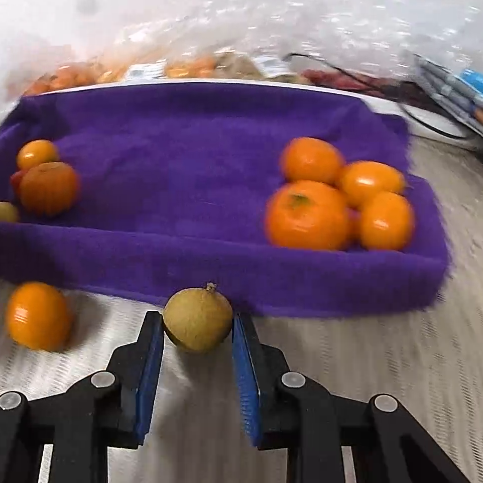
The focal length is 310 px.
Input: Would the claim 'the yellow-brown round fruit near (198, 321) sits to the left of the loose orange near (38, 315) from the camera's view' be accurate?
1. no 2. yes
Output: 1
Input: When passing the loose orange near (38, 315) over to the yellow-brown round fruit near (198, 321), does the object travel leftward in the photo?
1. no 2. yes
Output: 1
